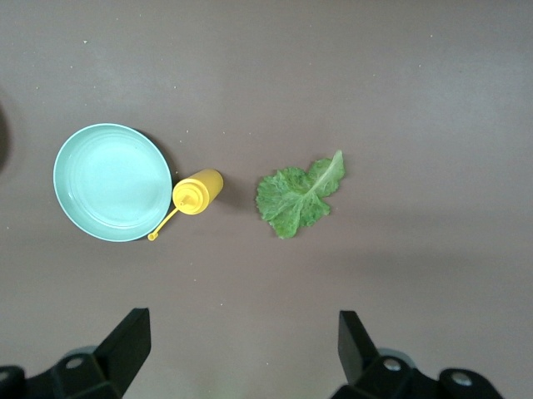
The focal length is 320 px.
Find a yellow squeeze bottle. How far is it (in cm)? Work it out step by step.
Position in the image: (196, 190)
Endpoints: (173, 188), (188, 213)
Size in the image = √((188 - 173)² + (213 - 188)²) = 29 px
Physical size ≈ 3.7 cm
Depth = focal length · physical size / size in the image = 320 · 3.7 / 29 = 40.8 cm
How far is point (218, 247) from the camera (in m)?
0.576
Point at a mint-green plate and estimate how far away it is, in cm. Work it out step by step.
Position in the image: (112, 174)
Endpoints: (69, 138), (156, 225)
Size in the image = √((156 - 69)² + (225 - 138)²) = 123 px
Physical size ≈ 19.7 cm
Depth = focal length · physical size / size in the image = 320 · 19.7 / 123 = 51.3 cm
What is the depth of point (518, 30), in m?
0.495
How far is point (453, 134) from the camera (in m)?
0.527
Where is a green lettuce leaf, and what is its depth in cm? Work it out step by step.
Position in the image: (289, 203)
Endpoints: (260, 211), (338, 186)
Size in the image = √((338 - 260)² + (211 - 186)²) = 82 px
Physical size ≈ 13.6 cm
Depth = focal length · physical size / size in the image = 320 · 13.6 / 82 = 53.1 cm
